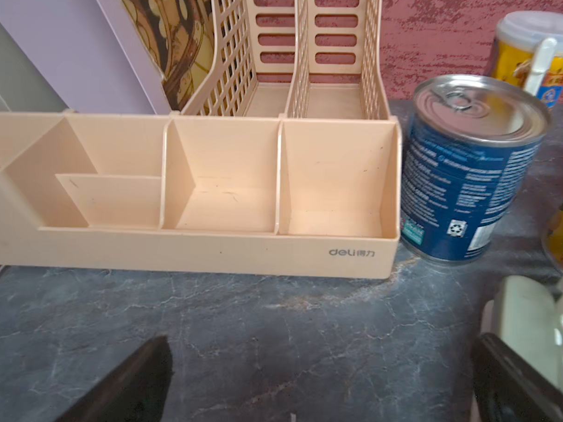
In the pointing direction, the distance still to close between the jaws and the translucent lid at [523, 28] is 0.18 metres.
Getting the TCP in line with the translucent lid at [523, 28] takes 0.14 metres to the right and 0.07 metres up.
The blue-labelled can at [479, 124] lies to the gripper's right.
Aiming the end effector at the blue-labelled can requires, in the camera image, a move up.
